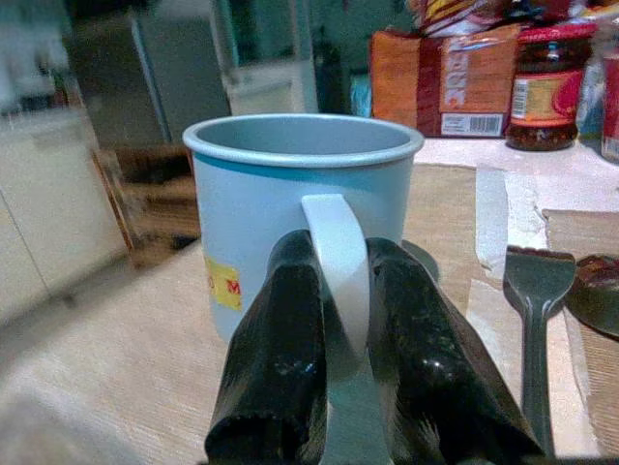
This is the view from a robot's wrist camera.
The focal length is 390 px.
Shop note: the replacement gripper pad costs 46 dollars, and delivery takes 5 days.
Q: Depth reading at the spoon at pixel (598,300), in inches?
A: 6.2 inches
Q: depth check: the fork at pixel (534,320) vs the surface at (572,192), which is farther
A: The surface at (572,192)
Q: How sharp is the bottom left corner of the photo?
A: Very blurry
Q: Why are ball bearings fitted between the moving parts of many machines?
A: Ball bearings reduce friction so that the parts can turn smoothly.
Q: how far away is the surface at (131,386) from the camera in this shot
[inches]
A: 5.5 inches
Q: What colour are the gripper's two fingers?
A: The gripper's fingers are black.
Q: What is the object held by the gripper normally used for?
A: Drinking hot or cold drinks
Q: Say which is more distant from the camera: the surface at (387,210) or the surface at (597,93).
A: The surface at (597,93)
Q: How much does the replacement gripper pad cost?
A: The replacement gripper pad costs 46 dollars.
